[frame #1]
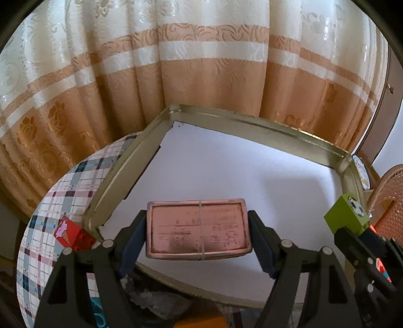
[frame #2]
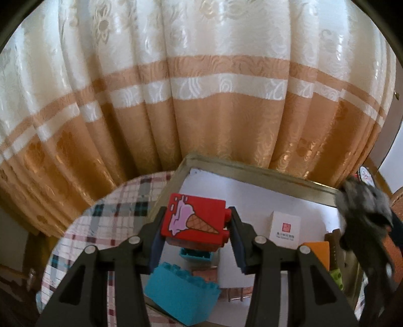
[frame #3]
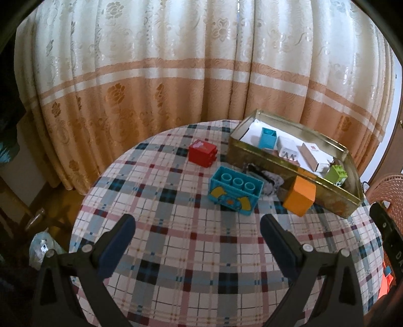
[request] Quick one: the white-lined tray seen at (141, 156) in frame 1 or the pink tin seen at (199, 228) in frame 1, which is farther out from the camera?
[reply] The white-lined tray
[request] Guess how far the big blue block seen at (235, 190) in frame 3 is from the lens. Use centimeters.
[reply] 17.6 cm
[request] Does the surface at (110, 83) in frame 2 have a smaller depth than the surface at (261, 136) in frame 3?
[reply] Yes
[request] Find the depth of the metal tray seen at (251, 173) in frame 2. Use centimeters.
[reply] 20.7 cm
